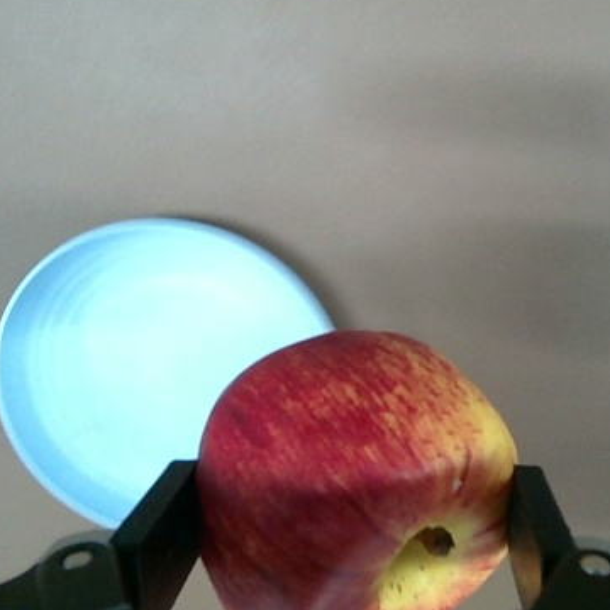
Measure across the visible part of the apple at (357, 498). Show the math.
Physical size ≈ 6.7 cm
Edges: (200, 498), (507, 498)
Size in the image = 507 - 200 = 307 px
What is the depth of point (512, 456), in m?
0.151
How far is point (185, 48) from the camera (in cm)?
35.0
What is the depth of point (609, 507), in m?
0.423
